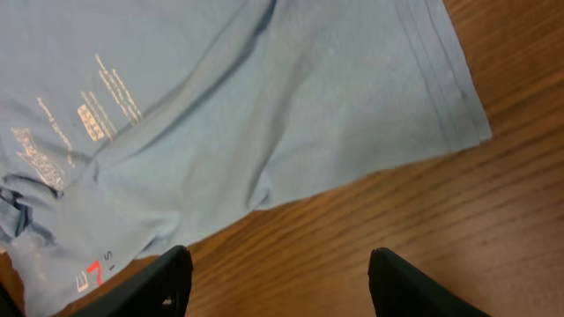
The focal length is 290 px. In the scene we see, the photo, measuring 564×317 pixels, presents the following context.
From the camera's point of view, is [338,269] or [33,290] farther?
[33,290]

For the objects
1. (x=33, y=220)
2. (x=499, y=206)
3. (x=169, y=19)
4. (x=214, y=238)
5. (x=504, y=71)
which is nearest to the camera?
(x=504, y=71)

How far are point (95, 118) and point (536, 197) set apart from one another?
0.392 m

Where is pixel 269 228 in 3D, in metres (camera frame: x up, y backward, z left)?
(-0.065, -0.263, 0.009)

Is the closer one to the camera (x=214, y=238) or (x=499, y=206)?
(x=499, y=206)

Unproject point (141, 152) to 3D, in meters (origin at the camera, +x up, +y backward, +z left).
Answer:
(0.005, -0.297, 0.144)

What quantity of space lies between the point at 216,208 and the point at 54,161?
0.808ft

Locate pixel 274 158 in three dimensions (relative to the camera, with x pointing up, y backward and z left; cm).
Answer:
(-0.1, -23.7, 0.4)

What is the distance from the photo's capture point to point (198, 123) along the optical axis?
25.9 cm

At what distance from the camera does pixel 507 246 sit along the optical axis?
0.192 metres

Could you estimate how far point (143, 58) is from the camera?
0.866 feet

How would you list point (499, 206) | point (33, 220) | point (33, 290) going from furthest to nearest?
point (33, 290)
point (33, 220)
point (499, 206)

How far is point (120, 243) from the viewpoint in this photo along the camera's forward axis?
0.353 m

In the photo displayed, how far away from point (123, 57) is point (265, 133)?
0.162m

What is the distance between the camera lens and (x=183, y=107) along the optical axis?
10.27 inches

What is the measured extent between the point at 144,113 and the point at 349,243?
22.8cm

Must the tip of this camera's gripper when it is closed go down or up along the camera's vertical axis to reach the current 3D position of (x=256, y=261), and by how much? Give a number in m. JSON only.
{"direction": "down", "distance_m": 0.068}

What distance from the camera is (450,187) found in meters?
0.196

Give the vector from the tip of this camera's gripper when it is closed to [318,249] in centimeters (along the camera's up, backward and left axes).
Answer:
(-4.6, -15.4, -3.4)

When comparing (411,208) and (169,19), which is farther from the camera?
(169,19)

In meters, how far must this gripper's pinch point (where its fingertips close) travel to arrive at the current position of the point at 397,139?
0.142

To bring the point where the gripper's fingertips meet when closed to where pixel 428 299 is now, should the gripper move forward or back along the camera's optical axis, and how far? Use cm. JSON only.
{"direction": "back", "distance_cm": 3.5}

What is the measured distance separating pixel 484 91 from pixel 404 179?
2.90 inches

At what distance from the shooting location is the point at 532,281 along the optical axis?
192mm

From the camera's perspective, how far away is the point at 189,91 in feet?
0.834

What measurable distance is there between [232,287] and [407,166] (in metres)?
0.216

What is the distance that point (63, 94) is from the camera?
320 millimetres
